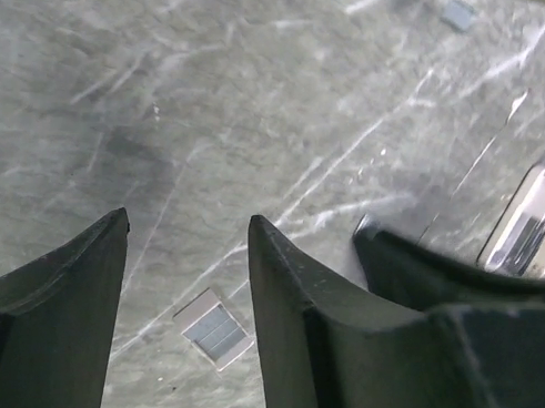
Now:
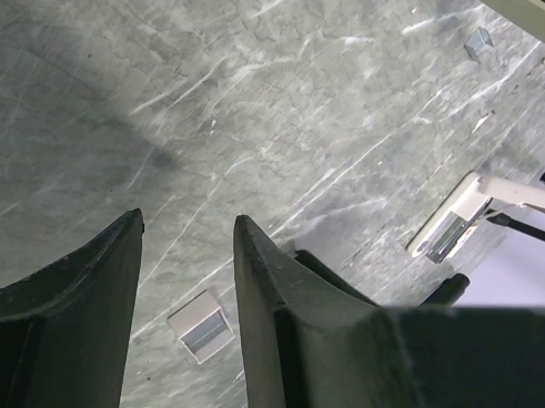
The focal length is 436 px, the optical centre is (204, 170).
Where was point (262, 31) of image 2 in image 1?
[178, 23]
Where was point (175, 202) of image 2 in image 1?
[141, 188]
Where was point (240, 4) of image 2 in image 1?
[146, 3]
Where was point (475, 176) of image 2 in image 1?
[541, 169]
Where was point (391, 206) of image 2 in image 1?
[426, 205]
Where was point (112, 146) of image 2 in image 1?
[62, 132]
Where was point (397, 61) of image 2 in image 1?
[353, 41]
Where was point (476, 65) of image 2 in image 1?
[471, 40]
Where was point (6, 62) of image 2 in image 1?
out of view
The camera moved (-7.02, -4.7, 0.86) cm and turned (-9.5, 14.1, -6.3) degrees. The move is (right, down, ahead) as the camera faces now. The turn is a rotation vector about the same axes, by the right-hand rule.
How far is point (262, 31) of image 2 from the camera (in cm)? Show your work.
Same point in image 1: (178, 23)
Lens distortion: small
Without the rotation = (178, 23) rotated by (9.5, -14.1, 6.3) degrees = (83, -81)
Parallax in x = 83 - 262 = -179 px
Pixels from centre = 83 - 204 = -121 px
Depth = (focal length * move right - pixels from centre * move ahead) / parallax = (436 * (-7.02) - (-121) * 0.86) / (-179) = (-3060.72 - (-104.06)) / (-179) = -2956.66 / (-179) = 16.5 cm
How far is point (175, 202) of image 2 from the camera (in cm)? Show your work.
Same point in image 1: (141, 188)
Lens distortion: small
Without the rotation = (141, 188) rotated by (9.5, -14.1, 6.3) degrees = (26, 100)
Parallax in x = 26 - 175 = -149 px
Pixels from centre = 26 - 204 = -178 px
Depth = (focal length * move right - pixels from centre * move ahead) / parallax = (436 * (-7.02) - (-178) * 0.86) / (-149) = (-3060.72 - (-153.08)) / (-149) = -2907.64 / (-149) = 19.5 cm
